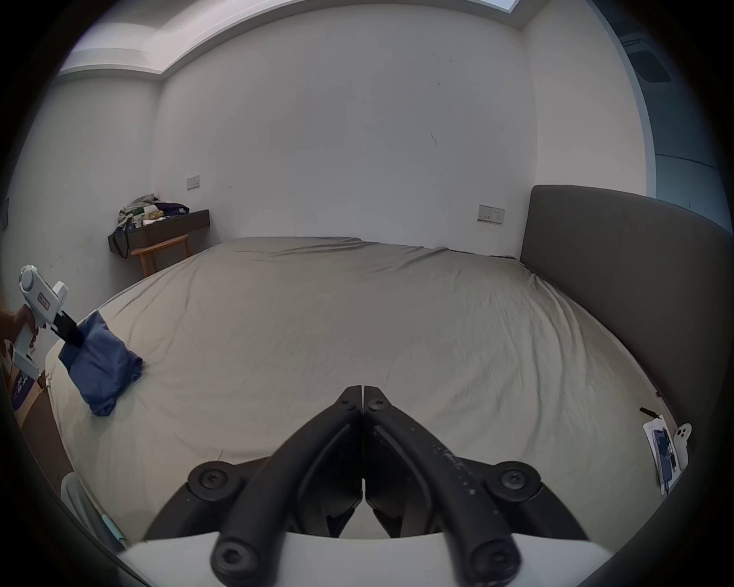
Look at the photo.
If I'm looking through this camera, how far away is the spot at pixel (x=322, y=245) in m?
1.129 m
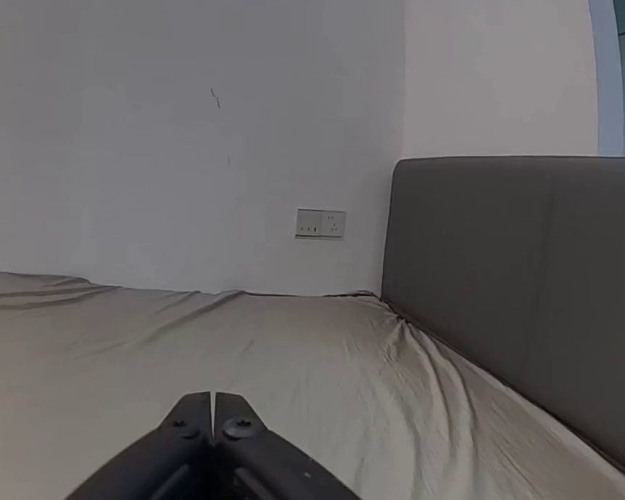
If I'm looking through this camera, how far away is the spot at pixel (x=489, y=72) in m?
0.997 m
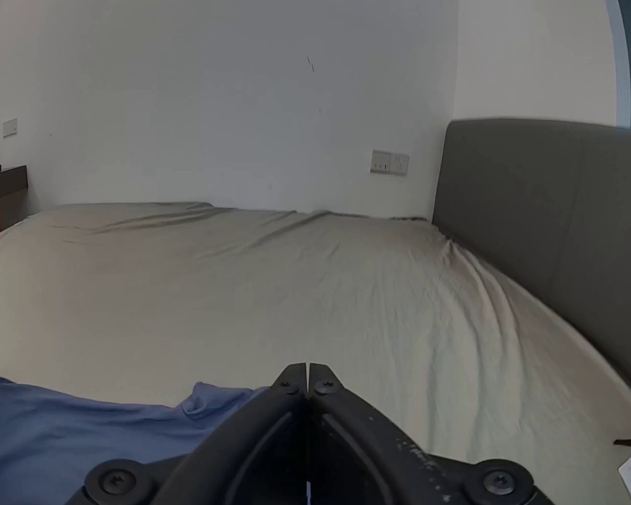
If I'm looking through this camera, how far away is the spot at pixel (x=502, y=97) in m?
0.750 m
